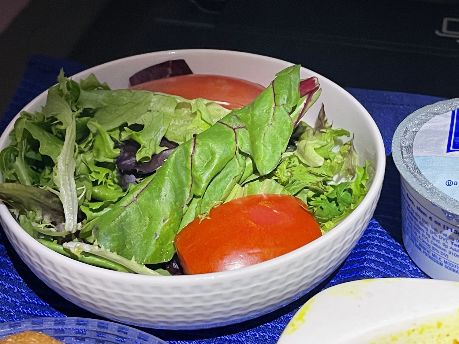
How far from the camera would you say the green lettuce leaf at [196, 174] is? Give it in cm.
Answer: 28.1
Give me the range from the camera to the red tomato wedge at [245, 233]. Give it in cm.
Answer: 26.6
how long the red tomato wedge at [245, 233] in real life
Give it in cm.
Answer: 4.9
